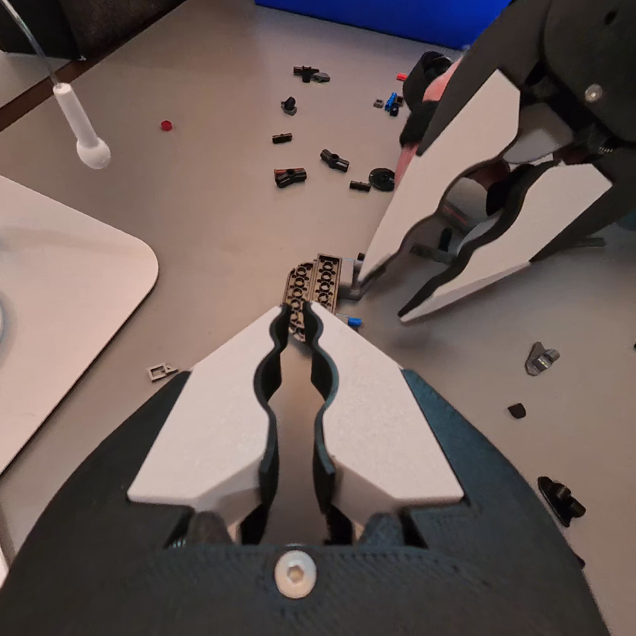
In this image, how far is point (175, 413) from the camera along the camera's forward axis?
78mm

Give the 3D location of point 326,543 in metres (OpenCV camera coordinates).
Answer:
(0.003, 0.109, 0.155)

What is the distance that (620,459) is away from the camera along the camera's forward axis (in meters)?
0.200

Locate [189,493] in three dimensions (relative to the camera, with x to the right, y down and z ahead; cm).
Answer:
(-2.5, 3.4, 6.0)

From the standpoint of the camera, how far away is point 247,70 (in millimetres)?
329

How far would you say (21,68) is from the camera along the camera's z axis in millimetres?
285

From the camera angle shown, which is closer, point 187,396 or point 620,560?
point 187,396

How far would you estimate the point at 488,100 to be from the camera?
151 millimetres

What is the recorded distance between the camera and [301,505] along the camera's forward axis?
0.161 m

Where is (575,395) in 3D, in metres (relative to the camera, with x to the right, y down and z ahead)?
(0.156, 0.049, 0.216)

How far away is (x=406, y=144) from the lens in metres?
0.196

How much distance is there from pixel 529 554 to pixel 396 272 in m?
0.200

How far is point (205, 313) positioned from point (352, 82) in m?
0.282

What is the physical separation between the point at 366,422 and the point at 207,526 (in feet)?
0.131

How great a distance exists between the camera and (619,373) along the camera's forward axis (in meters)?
0.229

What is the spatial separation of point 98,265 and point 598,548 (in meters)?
0.319

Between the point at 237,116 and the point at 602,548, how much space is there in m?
0.380

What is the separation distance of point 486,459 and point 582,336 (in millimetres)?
220

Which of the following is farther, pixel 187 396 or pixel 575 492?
pixel 575 492

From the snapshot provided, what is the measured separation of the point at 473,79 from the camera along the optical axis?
0.491 ft
